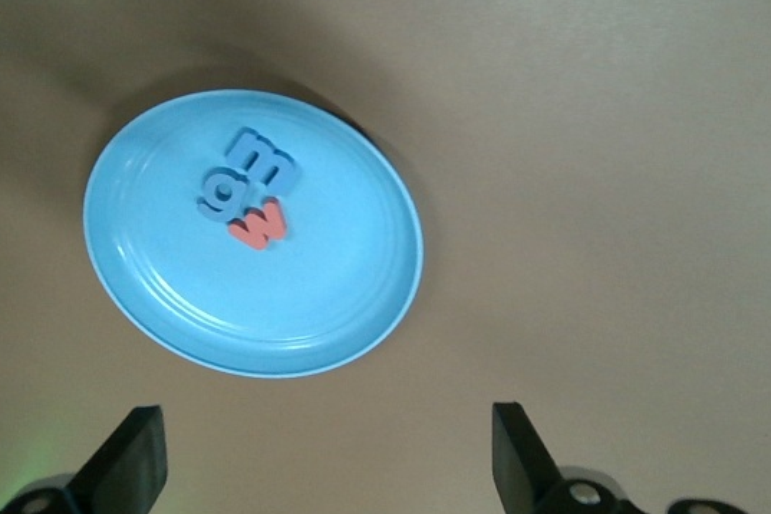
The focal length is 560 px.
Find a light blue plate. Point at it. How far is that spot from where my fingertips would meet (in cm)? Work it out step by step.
Where the fingertips would meet: pixel (329, 411), depth ≈ 16.4 cm
Light blue plate: pixel (295, 307), depth ≈ 36.3 cm
Ahead = object depth - fingertip depth = 36.3 - 16.4 = 19.9 cm
Right of the fingertips ≈ -3.6 cm
Down from the fingertips ≈ 0.5 cm
Total distance = sqrt(ahead^2 + right^2 + down^2) = sqrt(19.9^2 + (-3.6)^2 + 0.5^2) = 20.2 cm
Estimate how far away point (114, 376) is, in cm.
41.0
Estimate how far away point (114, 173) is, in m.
0.308
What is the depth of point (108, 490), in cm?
11.6
